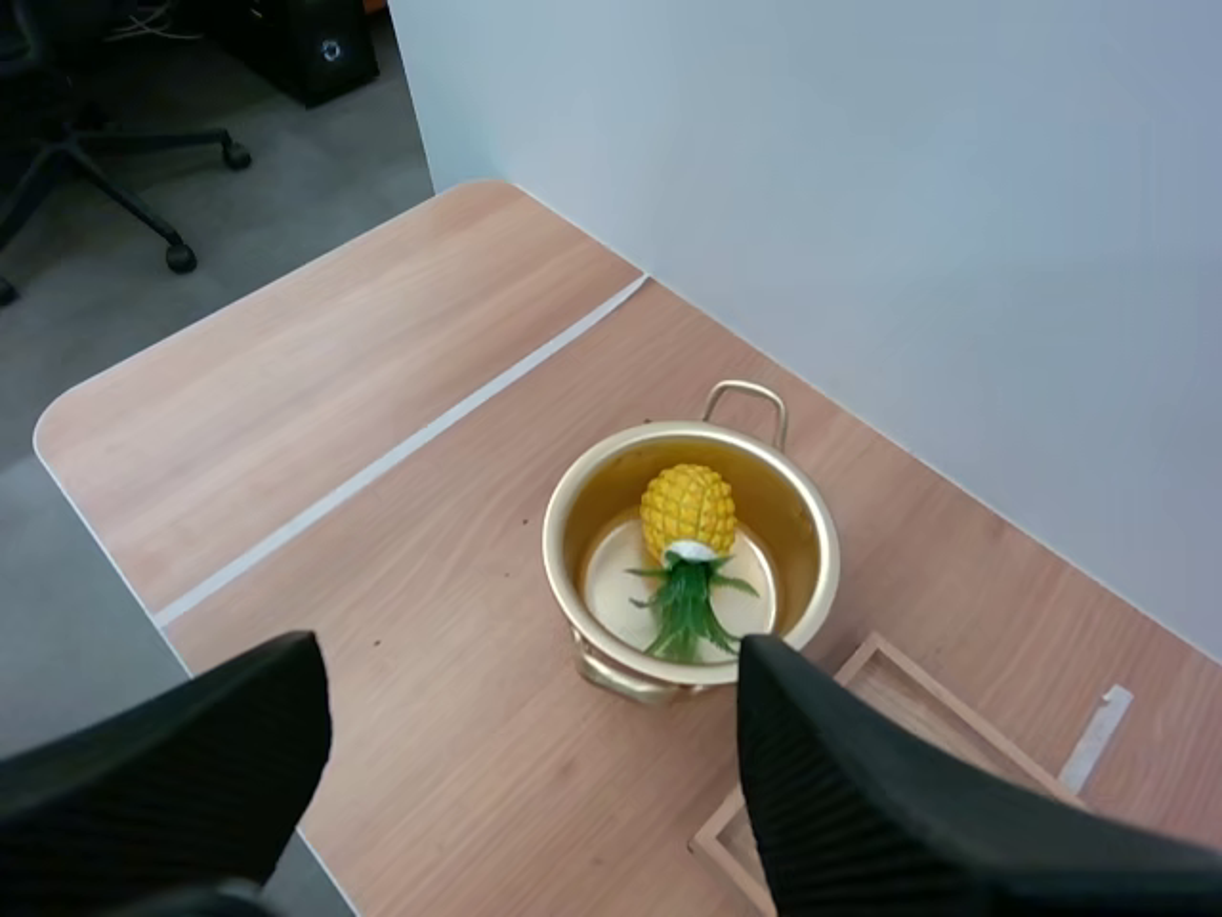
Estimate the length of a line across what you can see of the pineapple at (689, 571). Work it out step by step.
True size ~ 10.5 cm
Edges: (666, 469), (705, 639)
Size in pixels = sqrt((705 - 666)**2 + (639 - 469)**2) = 174 px
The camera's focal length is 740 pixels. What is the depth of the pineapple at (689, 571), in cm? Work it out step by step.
Distance = focal length * true size / size in pixels = 740 * 10.5 / 174 = 44.7 cm
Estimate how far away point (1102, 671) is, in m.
0.45
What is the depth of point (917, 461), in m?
0.54
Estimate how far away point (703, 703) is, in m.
0.43
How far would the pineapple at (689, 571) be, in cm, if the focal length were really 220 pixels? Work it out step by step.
Distance = focal length * true size / size in pixels = 220 * 10.5 / 174 = 13.3 cm
